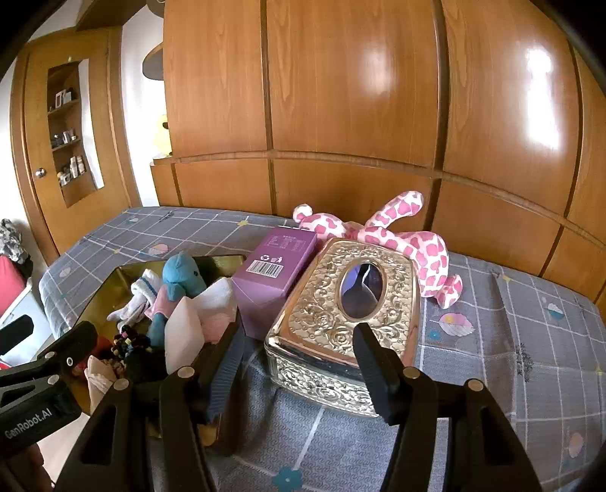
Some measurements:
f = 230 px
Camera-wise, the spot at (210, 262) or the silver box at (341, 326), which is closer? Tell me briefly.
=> Should be the silver box at (341, 326).
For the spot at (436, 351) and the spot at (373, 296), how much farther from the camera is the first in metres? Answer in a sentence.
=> Depth difference is 0.052 meters.
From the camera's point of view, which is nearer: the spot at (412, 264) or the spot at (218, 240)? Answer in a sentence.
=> The spot at (412, 264) is closer to the camera.
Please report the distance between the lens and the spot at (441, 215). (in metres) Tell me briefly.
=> Approximately 0.439 meters.
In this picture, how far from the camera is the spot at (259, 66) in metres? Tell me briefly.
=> 0.389 meters, roughly.
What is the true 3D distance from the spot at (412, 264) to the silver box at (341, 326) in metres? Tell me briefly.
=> Close to 0.127 meters.
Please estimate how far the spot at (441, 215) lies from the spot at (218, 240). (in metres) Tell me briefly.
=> Straight line: 0.503 meters.
